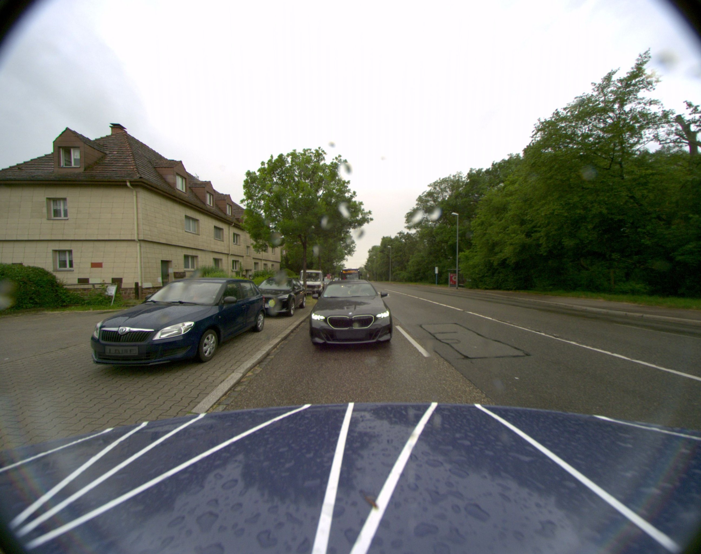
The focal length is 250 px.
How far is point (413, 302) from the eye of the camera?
1548cm

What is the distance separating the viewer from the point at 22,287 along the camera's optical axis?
1013cm

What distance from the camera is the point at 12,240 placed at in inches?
493

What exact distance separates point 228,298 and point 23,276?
11.8 m

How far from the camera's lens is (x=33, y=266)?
1277 centimetres

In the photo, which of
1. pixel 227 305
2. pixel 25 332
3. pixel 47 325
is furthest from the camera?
pixel 47 325

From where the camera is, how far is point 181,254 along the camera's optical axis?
53.0ft

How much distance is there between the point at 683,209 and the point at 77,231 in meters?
31.4

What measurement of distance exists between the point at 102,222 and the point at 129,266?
2501mm

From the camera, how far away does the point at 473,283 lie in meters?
32.5

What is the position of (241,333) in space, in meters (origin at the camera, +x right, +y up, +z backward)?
(-2.52, -1.23, -5.60)

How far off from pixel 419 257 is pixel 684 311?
41.5 meters

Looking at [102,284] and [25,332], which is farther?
[102,284]

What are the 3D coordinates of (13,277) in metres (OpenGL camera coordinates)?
(-13.70, 0.08, -9.96)

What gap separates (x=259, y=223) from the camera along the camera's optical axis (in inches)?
547

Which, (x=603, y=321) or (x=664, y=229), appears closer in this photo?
(x=603, y=321)

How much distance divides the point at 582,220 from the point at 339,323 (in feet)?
57.2

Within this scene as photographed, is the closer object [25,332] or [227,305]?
[227,305]

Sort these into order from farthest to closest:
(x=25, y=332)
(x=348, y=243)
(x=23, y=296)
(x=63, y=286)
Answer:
(x=348, y=243) → (x=63, y=286) → (x=23, y=296) → (x=25, y=332)

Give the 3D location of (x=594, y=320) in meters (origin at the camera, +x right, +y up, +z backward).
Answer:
(8.87, -1.50, -8.99)

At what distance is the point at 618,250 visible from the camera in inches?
662

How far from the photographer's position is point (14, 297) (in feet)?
32.3

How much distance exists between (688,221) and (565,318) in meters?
9.93
